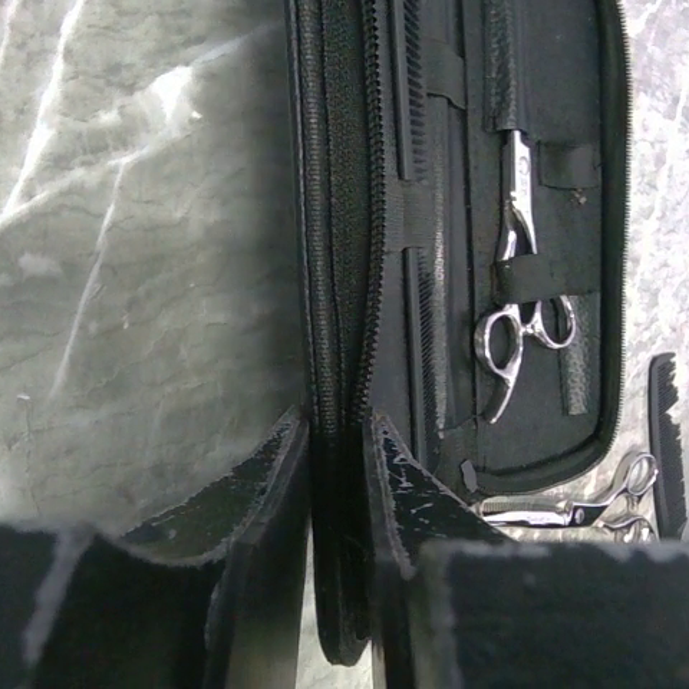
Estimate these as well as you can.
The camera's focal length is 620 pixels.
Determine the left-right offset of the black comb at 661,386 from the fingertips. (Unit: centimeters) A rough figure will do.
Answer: Right: 17cm
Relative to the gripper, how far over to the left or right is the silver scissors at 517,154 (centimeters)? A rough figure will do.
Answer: Right: 6cm
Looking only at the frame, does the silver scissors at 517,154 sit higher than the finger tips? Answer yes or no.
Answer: Yes
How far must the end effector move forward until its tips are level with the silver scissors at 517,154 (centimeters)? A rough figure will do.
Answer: 12cm
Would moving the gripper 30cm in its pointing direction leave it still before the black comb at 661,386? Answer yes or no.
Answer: No
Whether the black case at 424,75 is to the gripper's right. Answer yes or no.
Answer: Yes
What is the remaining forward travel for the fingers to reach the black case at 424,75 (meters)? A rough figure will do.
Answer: 0.12m
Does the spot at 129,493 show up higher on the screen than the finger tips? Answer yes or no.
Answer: No
